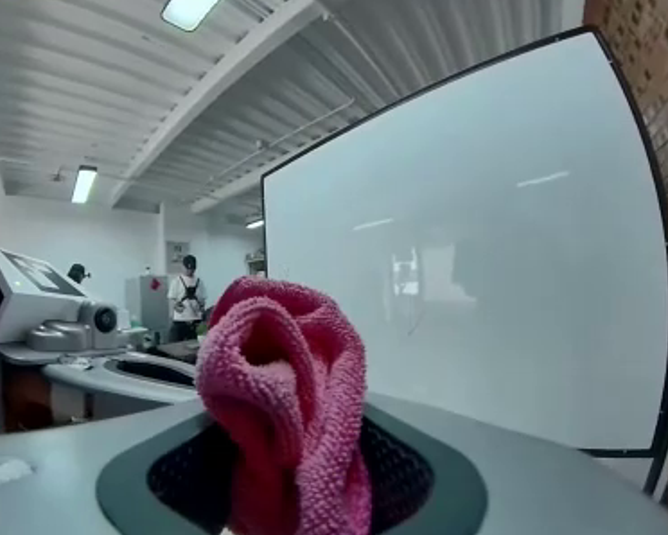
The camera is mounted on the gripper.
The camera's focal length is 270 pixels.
Q: How far from the camera would you say the spot at x=176, y=157 is?
A: about 256.9 centimeters
Q: What is the Euclidean distance between the spot at x=169, y=108 and the spot at x=408, y=212?
A: about 222.4 centimeters
Q: Report the depth value at the spot at x=169, y=108.
A: about 179.2 centimeters
Q: How much distance separates the camera from the spot at x=462, y=300?
A: about 58.2 centimeters
Q: Out of the spot at x=442, y=246 and the spot at x=185, y=162, which one is the farther away?
A: the spot at x=185, y=162
